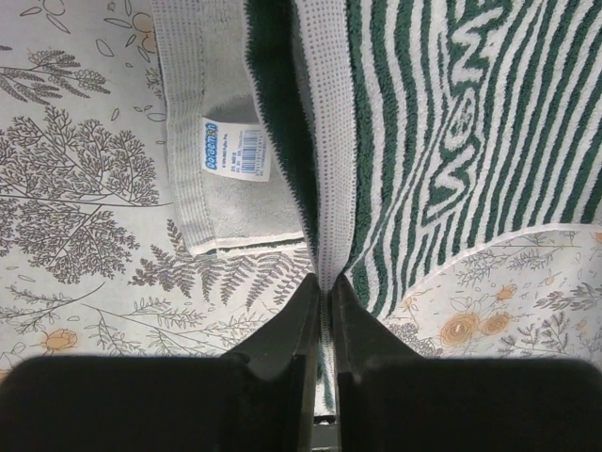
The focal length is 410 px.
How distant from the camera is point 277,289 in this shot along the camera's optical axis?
0.298 m

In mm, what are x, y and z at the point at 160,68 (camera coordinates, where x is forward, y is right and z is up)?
(212, -71, 80)

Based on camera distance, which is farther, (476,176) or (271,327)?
(476,176)

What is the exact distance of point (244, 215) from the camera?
0.262 metres

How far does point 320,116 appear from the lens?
4.91 inches

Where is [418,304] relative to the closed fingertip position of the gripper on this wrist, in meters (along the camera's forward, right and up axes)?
(0.190, 0.091, -0.046)

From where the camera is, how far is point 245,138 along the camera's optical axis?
0.705ft

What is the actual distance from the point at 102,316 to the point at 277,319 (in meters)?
0.221

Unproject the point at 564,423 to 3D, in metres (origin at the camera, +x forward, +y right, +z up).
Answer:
(0.029, 0.020, -0.015)

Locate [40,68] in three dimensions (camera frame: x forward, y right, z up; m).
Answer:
(0.202, -0.123, 0.075)

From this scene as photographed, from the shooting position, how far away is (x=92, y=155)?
22.6cm

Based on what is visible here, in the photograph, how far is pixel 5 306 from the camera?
10.21 inches

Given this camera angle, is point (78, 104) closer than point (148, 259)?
Yes

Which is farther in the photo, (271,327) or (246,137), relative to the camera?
(246,137)

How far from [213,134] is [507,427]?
20.4 cm

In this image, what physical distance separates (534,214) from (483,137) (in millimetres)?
91

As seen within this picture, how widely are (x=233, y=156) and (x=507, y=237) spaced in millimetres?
219

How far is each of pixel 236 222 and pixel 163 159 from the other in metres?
0.058

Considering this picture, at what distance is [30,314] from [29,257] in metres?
0.043

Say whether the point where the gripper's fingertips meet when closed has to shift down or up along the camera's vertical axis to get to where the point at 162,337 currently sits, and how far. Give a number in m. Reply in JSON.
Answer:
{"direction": "down", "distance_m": 0.059}

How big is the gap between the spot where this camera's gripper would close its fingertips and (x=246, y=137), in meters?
0.101

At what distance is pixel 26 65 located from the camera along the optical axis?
20.0cm

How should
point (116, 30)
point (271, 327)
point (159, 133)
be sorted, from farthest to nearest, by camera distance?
point (159, 133) > point (116, 30) > point (271, 327)

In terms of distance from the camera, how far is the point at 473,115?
0.239m

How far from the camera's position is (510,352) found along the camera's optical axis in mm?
405

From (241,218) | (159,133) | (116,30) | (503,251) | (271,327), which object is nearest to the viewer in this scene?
(271,327)

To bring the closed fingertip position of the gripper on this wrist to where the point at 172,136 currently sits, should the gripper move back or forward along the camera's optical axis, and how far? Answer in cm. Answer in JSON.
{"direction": "forward", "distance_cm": 8.1}
